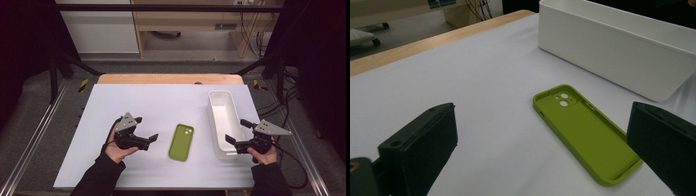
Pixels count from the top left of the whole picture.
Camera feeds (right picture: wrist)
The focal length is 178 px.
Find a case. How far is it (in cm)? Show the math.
Pixel: (584, 131)
Edges: (551, 88), (627, 176)
Size in pixels = √((627 − 551)² + (176 − 88)²) = 116 px
Real size ≈ 15.3 cm
Distance from the camera = focal length × real size / size in pixels = 178 × 15.3 / 116 = 23.5 cm
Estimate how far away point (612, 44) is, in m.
0.282
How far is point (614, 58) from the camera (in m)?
0.292
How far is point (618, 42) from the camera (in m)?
0.275
